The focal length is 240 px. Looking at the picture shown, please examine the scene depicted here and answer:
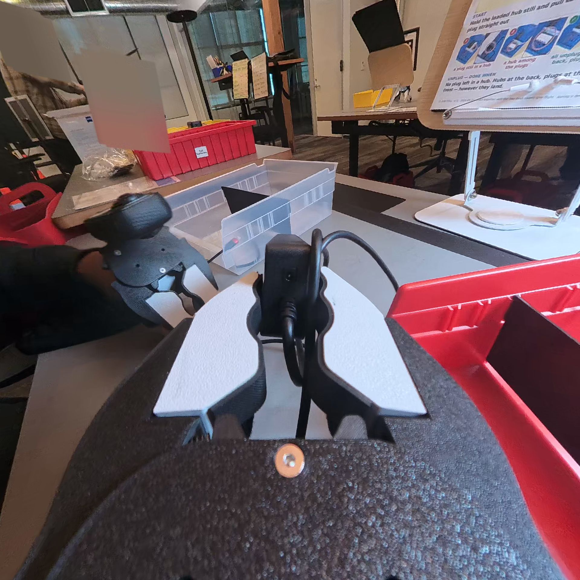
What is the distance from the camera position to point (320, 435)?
8.00 inches

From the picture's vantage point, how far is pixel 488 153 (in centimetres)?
292.2

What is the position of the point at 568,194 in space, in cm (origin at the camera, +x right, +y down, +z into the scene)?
(175.1, -59.8, 153.2)

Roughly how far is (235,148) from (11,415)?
90.4 centimetres

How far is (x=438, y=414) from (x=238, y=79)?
136.86 inches

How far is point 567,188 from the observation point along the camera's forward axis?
1.537m

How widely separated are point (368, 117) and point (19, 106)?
2.792m

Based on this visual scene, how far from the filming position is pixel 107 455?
0.177ft

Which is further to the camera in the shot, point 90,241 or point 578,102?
point 90,241

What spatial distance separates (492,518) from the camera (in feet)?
0.148

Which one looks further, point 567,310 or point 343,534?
point 567,310

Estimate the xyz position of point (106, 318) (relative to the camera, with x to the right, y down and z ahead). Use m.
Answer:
(-0.259, 0.040, 0.343)

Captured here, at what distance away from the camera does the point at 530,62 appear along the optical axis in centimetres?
29.7

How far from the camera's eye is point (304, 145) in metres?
4.948

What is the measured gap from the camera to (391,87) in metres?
1.783

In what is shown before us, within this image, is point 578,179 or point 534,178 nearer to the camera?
point 578,179

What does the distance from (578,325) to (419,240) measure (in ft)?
0.756
